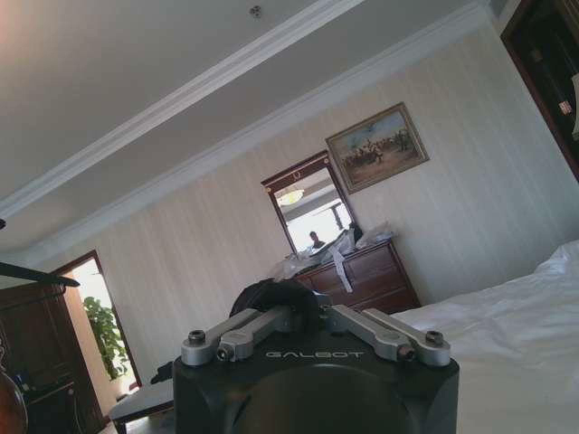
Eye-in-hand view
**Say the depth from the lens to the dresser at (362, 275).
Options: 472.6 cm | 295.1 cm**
295.1 cm

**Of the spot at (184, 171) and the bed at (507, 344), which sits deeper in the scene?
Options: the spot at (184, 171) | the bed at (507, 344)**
the spot at (184, 171)

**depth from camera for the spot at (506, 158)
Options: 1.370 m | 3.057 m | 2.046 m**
3.057 m

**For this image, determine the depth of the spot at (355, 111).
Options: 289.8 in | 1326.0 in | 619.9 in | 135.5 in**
135.5 in

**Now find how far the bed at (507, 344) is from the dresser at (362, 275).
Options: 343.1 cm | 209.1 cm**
209.1 cm

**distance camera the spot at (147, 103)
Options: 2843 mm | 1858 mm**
2843 mm

